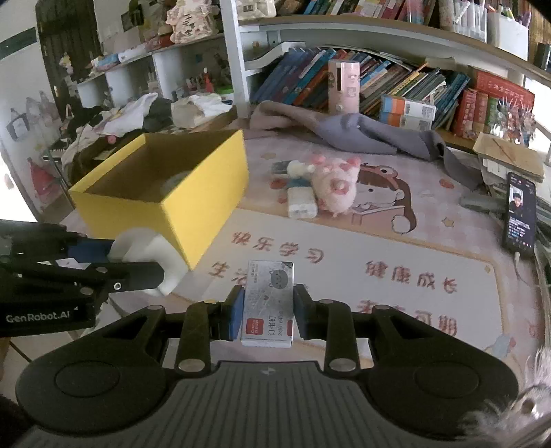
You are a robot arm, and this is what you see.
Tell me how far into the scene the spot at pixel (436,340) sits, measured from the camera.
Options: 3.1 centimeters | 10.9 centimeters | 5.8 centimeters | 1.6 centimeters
5.8 centimeters
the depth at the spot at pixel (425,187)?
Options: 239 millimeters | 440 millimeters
440 millimeters
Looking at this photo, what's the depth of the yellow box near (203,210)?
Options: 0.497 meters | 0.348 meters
0.348 meters
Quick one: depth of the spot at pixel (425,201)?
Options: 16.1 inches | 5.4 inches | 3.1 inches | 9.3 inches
16.1 inches
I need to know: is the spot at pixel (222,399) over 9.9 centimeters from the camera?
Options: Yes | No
No
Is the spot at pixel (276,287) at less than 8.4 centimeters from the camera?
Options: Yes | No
No
